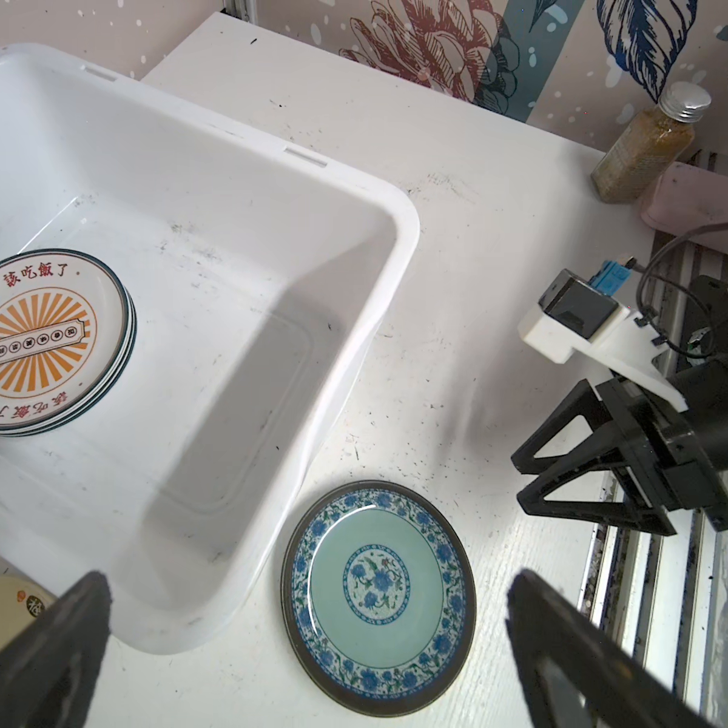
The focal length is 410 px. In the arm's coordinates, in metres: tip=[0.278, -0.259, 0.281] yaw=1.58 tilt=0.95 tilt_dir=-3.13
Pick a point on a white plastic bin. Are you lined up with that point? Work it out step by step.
White plastic bin: pixel (404, 215)
Going straight down, the gripper lands at: (306, 587)
Offset right in the picture ≈ 0.074 m
Offset up in the picture ≈ 0.225 m
Picture right, in the arm's axes = (cos(yaw), sin(yaw)) = (cos(1.58), sin(1.58)) = (-0.009, 1.000)
Picture up, in the arm's axes = (-sin(yaw), cos(yaw)) = (-1.000, -0.009)
Move = offset right × picture right + offset up × picture up = 0.074 × (-0.009, 1.000) + 0.225 × (-1.000, -0.009) = (-0.226, 0.072) m
Target = tip + move = (0.278, -0.259) + (-0.226, 0.072) = (0.052, -0.187) m
Length of the move = √((-0.226)² + 0.072²) = 0.237 m
Lined up (within 0.02 m)? 0.237 ≥ 0.02, so no
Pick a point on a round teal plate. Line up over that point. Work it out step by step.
Round teal plate: pixel (375, 600)
Going straight down, the gripper lands at: (306, 587)
Offset right in the picture ≈ 0.055 m
Offset up in the picture ≈ -0.009 m
Picture right, in the arm's axes = (cos(yaw), sin(yaw)) = (cos(1.58), sin(1.58)) = (-0.009, 1.000)
Picture up, in the arm's axes = (-sin(yaw), cos(yaw)) = (-1.000, -0.009)
Move = offset right × picture right + offset up × picture up = 0.055 × (-0.009, 1.000) + (-0.009) × (-1.000, -0.009) = (0.009, 0.055) m
Target = tip + move = (0.278, -0.259) + (0.009, 0.055) = (0.287, -0.204) m
Length of the move = √(0.009² + 0.055²) = 0.056 m
Lined up before the move (within 0.02 m)? 0.056 ≥ 0.02, so no
